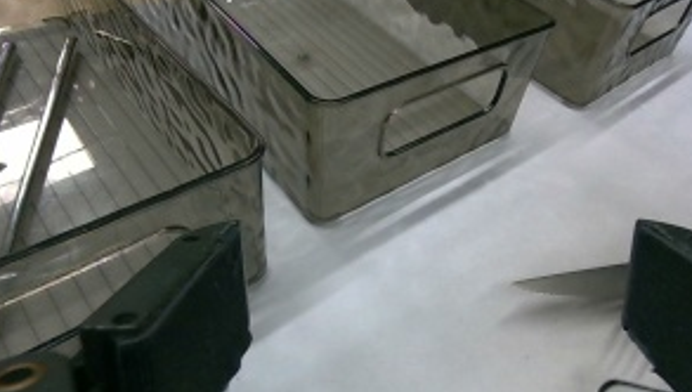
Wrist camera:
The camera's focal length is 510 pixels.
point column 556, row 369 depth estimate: 0.211 metres
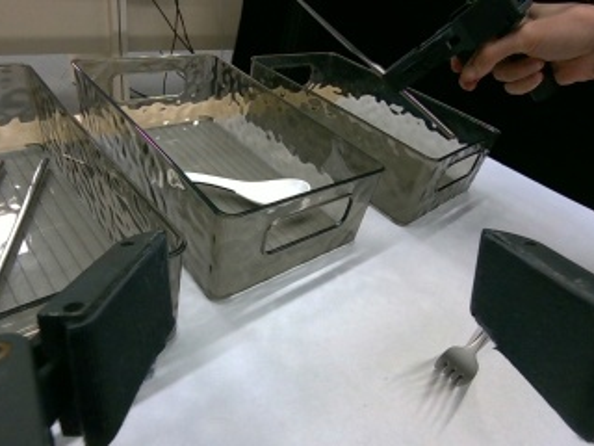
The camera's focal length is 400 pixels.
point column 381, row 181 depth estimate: 0.397 metres
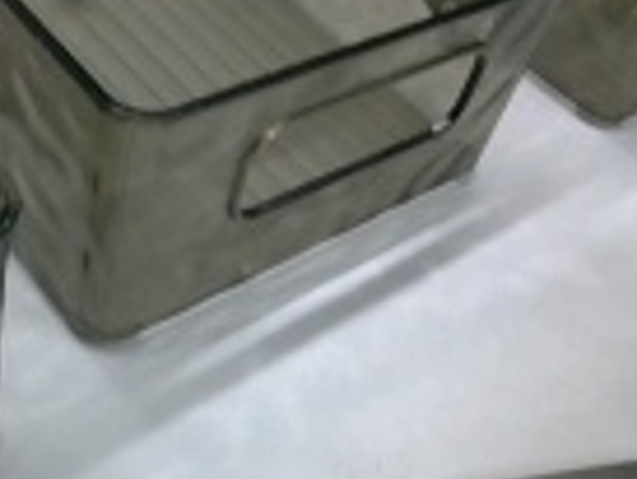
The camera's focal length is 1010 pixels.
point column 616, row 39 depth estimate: 0.348 metres
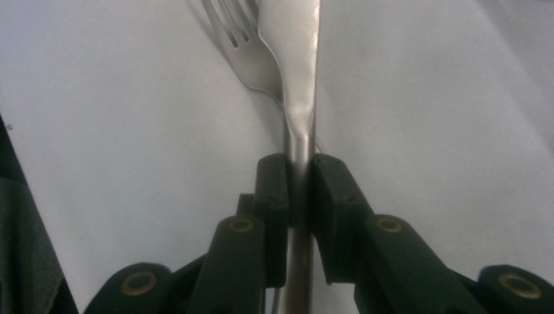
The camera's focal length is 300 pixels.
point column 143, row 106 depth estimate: 0.140 metres
